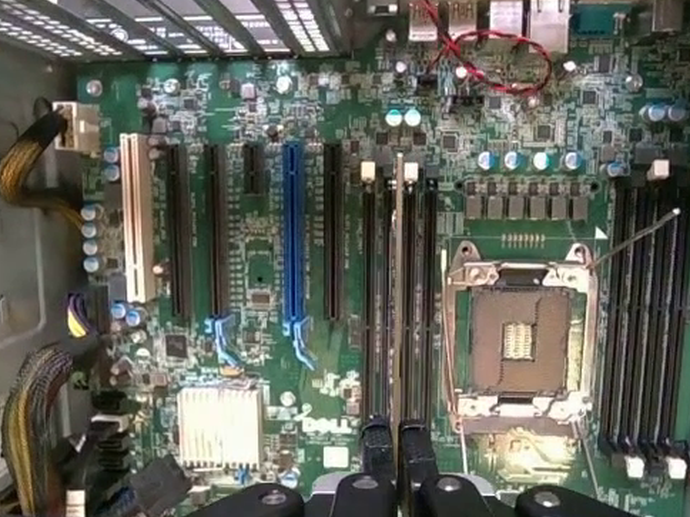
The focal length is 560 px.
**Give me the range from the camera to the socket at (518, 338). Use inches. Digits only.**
11.3

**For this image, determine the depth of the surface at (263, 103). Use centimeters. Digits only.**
28.7

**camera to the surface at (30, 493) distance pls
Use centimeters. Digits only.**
23.6

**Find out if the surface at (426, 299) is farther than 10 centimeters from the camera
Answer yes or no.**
yes

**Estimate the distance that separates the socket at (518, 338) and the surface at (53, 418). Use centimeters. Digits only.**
24.6

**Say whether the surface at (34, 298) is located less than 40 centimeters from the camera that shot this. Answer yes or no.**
yes

